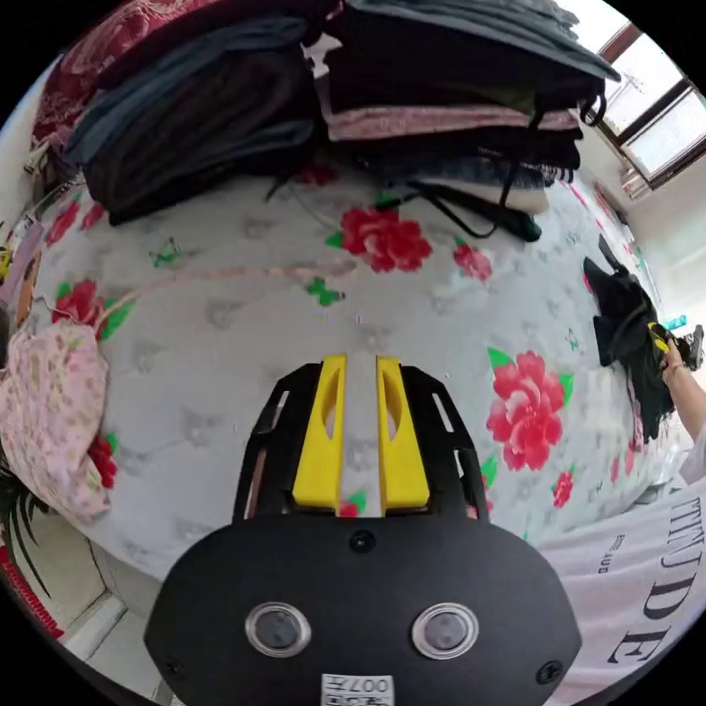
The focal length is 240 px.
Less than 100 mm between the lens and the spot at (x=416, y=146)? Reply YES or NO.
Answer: NO
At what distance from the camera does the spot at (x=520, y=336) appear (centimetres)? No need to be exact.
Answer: roughly 42 cm
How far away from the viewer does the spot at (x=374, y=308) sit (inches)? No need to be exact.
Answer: roughly 15 in
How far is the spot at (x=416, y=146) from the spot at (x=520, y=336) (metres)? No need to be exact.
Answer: roughly 0.42 m
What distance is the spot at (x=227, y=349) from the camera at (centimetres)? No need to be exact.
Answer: roughly 32 cm
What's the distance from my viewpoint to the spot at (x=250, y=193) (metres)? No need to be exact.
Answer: roughly 0.39 m
